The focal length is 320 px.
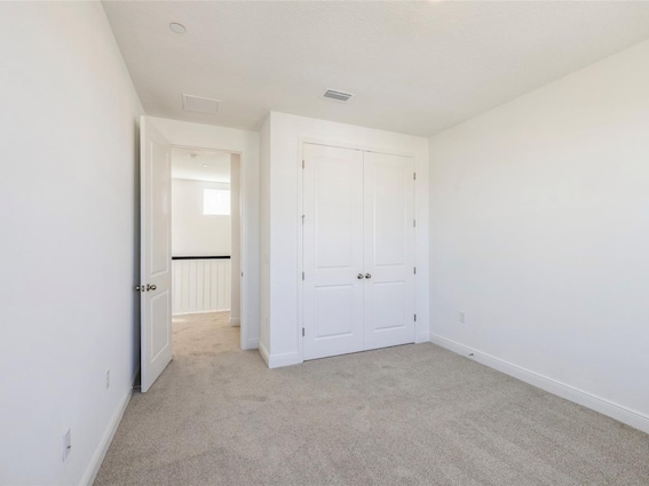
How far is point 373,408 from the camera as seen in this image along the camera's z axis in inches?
95.1

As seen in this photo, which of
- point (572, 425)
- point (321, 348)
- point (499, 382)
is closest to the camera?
point (572, 425)

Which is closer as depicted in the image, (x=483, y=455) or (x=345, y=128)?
(x=483, y=455)

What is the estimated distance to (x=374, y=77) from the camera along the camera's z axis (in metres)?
2.57

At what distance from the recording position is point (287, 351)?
10.9ft

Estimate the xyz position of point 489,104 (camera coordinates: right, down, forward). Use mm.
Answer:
(1625, -1362, 3044)

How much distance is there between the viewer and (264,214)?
11.6 feet

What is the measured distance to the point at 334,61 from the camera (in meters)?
2.36

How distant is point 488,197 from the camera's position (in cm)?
321

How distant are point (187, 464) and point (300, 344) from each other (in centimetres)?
163

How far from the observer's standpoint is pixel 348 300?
3.62 metres

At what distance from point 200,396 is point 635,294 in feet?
11.0

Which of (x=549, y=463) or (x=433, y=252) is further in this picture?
(x=433, y=252)

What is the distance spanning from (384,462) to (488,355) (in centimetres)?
192

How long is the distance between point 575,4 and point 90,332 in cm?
325

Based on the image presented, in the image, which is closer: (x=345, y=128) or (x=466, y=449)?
(x=466, y=449)

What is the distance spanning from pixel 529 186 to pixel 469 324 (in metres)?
1.57

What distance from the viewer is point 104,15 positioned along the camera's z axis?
1.91 m

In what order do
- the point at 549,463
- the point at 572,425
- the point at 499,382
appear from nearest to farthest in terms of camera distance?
the point at 549,463
the point at 572,425
the point at 499,382

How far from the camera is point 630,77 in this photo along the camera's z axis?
2.10 metres

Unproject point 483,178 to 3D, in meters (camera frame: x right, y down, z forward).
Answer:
(1.68, -0.68, 3.26)

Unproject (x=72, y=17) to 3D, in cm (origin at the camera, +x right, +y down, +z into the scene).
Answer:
(-113, -102, 149)

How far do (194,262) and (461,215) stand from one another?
15.3 ft
